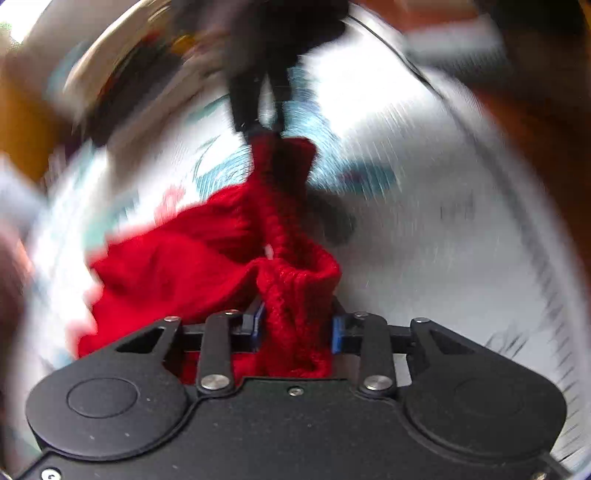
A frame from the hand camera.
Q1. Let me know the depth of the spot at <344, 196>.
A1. 0.257 m

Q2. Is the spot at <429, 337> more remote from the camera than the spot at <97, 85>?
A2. no

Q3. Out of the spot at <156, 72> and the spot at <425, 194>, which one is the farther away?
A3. the spot at <156, 72>

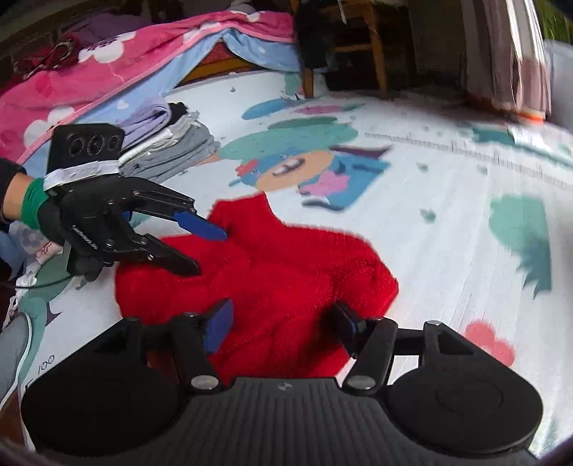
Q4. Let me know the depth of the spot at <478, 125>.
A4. 0.519 m

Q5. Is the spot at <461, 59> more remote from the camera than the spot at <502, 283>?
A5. yes

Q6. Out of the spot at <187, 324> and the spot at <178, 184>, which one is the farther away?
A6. the spot at <178, 184>

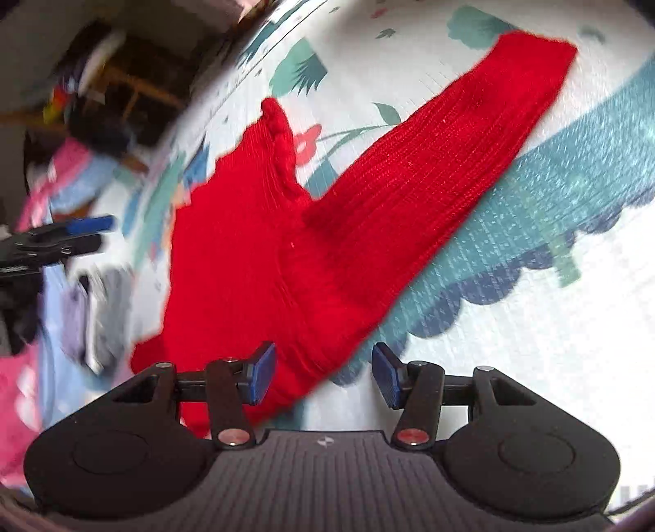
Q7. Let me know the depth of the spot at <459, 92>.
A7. 0.146 m

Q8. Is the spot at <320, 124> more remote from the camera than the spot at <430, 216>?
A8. yes

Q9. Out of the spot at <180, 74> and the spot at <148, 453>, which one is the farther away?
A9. the spot at <180, 74>

